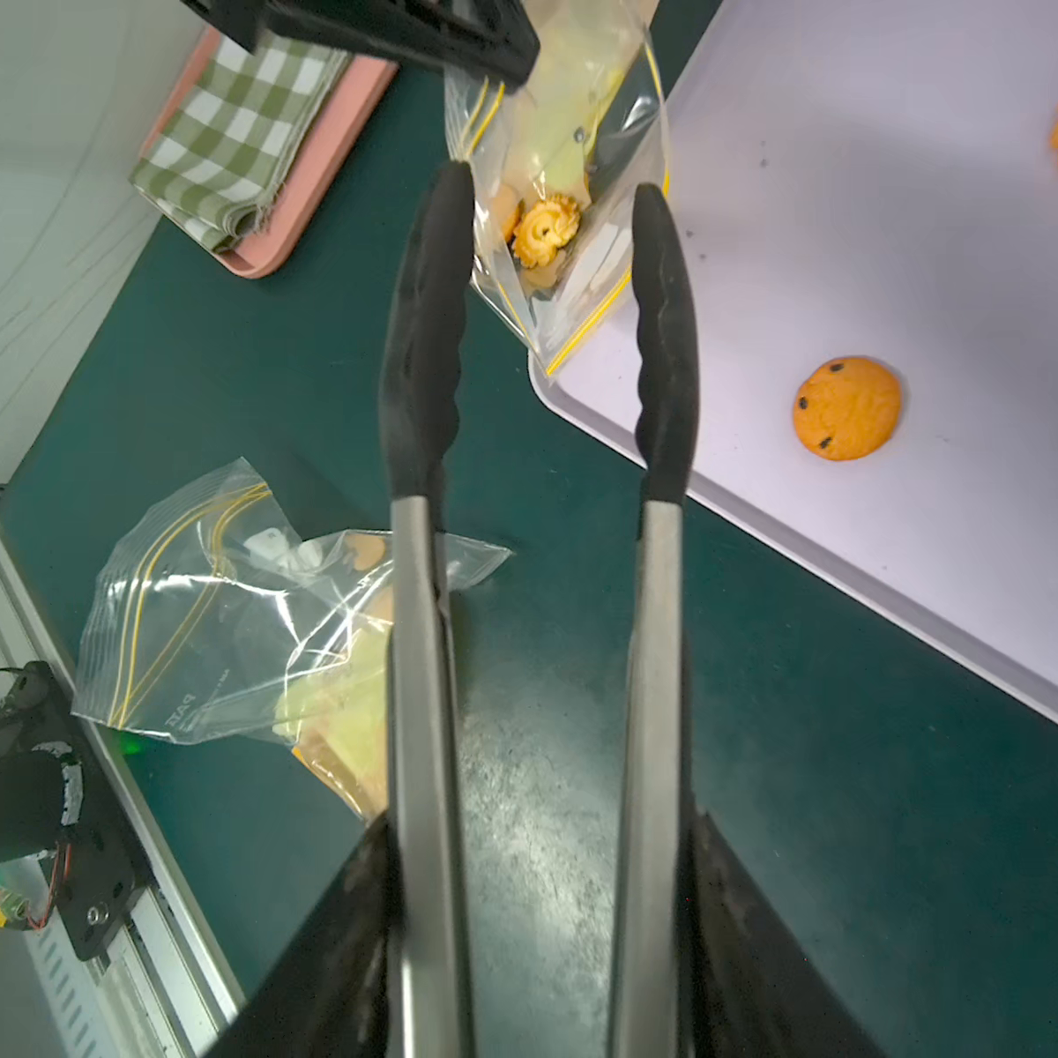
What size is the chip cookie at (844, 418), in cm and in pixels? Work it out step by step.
True size ≈ 4.5 cm
Endpoints: (830, 461), (865, 357)
Size in pixels = √((865 - 830)² + (461 - 357)²) = 110 px
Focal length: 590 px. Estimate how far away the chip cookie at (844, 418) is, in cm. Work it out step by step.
Depth = focal length × true size / size in pixels = 590 × 4.5 / 110 = 24.1 cm
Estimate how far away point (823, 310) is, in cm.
27.3
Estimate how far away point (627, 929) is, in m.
0.072
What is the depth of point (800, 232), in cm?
28.4
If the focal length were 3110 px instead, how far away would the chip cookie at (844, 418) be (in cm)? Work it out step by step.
Depth = focal length × true size / size in pixels = 3110 × 4.5 / 110 = 127.2 cm
